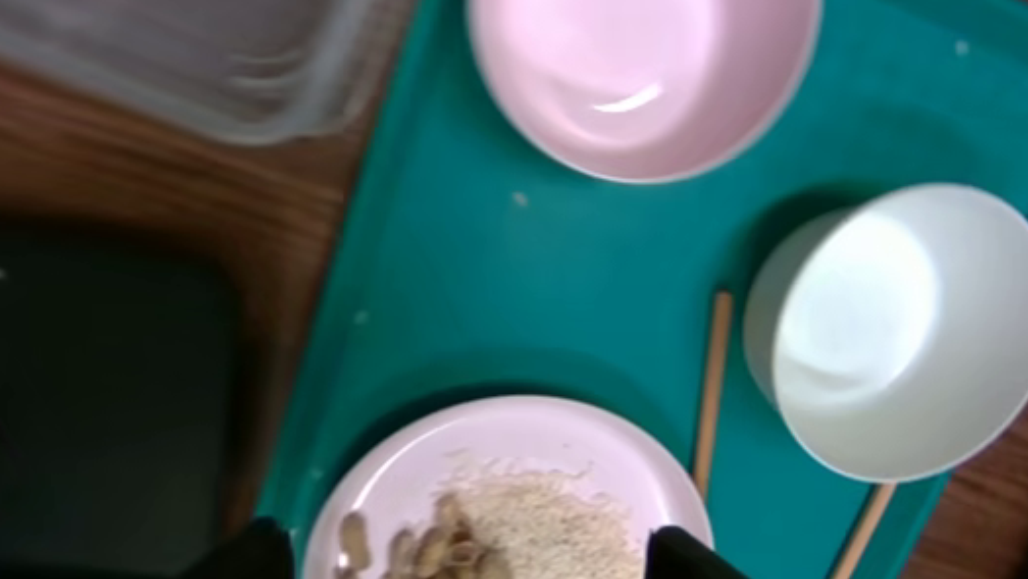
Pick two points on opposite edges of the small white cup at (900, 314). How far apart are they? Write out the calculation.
Physical span ≈ 11.4 cm
Edge pixels: (863, 204), (951, 467)
Apparent span = √((951 − 863)² + (467 − 204)²) = 277 px
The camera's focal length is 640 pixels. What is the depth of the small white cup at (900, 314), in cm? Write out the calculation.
Distance from the camera = focal length × physical span / apparent span = 640 × 11.4 / 277 = 26.3 cm
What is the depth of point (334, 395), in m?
0.279
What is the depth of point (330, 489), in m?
0.289
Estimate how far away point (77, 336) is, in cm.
26.4
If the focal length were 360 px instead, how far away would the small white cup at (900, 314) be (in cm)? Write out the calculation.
Distance from the camera = focal length × physical span / apparent span = 360 × 11.4 / 277 = 14.8 cm
